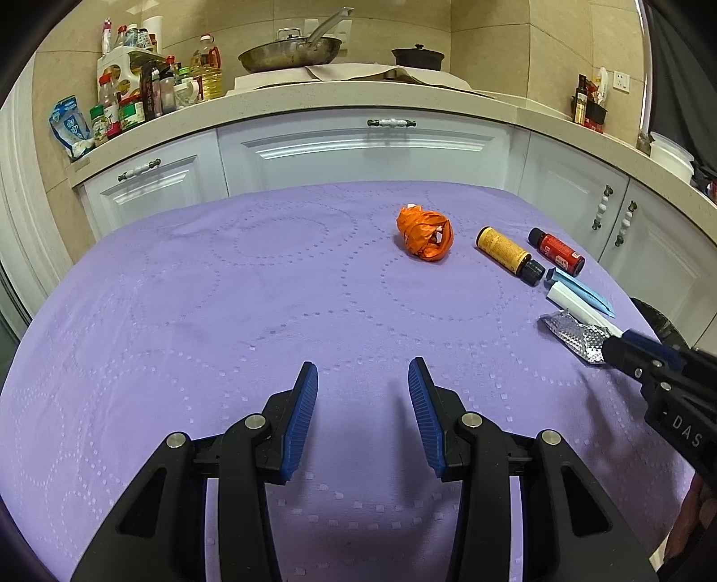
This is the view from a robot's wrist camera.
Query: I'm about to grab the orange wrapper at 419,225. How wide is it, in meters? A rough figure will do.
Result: I'd say 0.05 m.
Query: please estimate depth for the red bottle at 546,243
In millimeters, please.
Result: It's 245 mm away.
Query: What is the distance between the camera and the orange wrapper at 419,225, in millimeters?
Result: The orange wrapper at 419,225 sits about 226 mm away.
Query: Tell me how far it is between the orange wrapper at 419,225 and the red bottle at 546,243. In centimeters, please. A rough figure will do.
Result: Around 15 cm, point to point.
